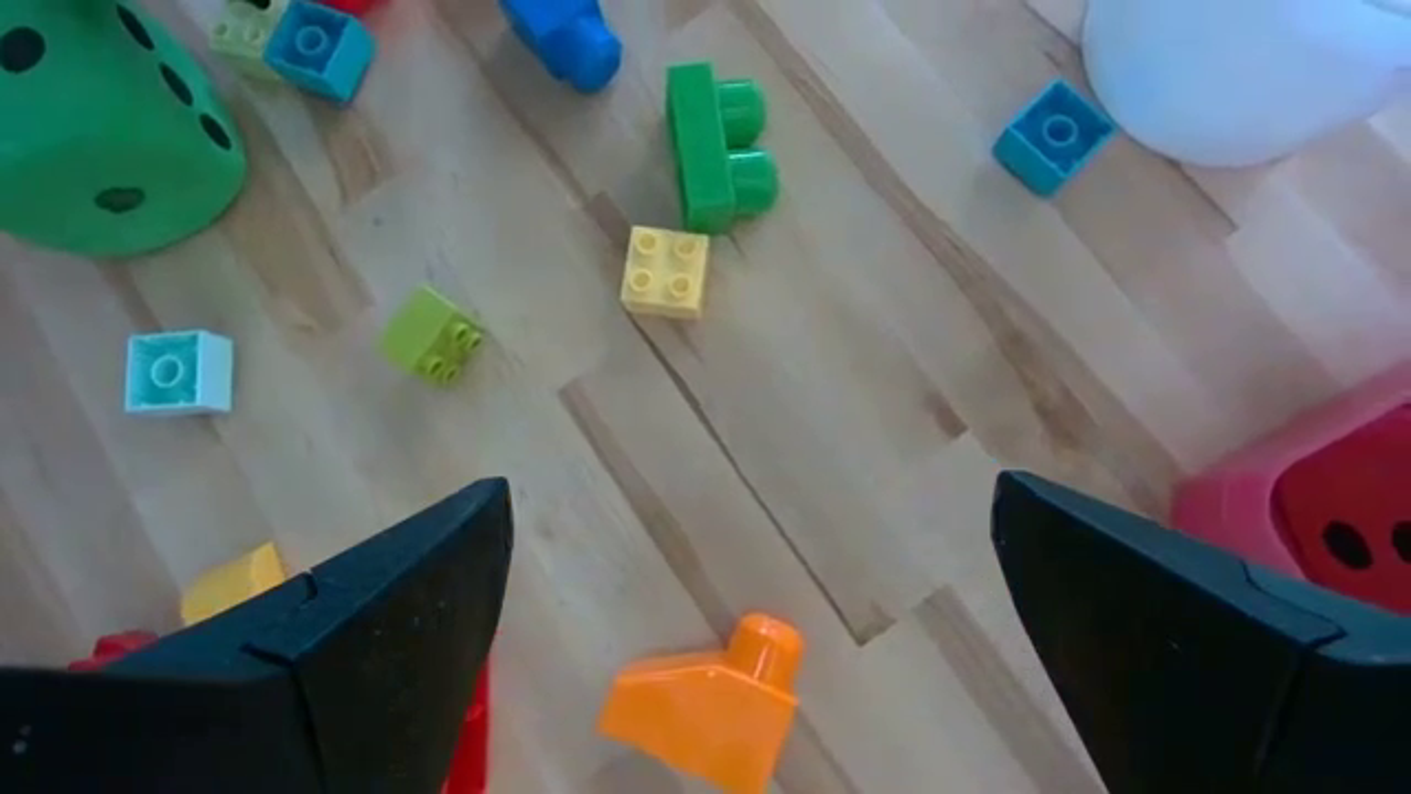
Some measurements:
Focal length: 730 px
1. I need the length of the green brick at pixel [728, 175]. (Unit: metres) No need to be exact.
Looks like 0.07 m.
2. distance from camera to the green brick at pixel [728, 175] in metres? No need to be exact.
Looks like 0.28 m.
